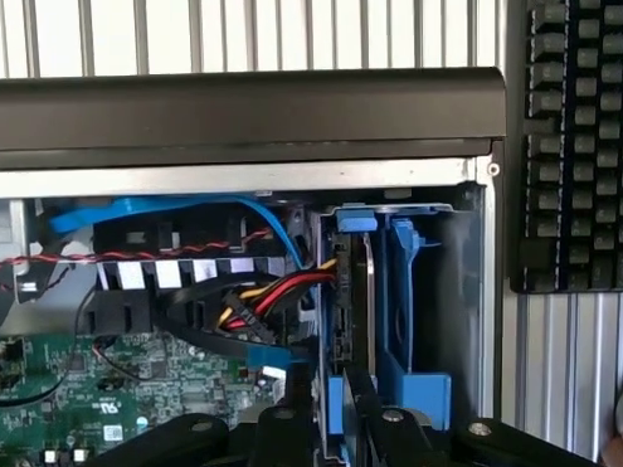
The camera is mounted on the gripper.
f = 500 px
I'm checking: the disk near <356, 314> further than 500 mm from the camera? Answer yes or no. no
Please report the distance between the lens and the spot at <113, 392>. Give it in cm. 35.4 cm
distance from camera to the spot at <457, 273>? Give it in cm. 24.9 cm
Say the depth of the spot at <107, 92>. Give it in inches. 7.6 in
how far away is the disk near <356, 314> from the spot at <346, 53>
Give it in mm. 223 mm
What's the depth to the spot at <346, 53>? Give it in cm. 37.0 cm
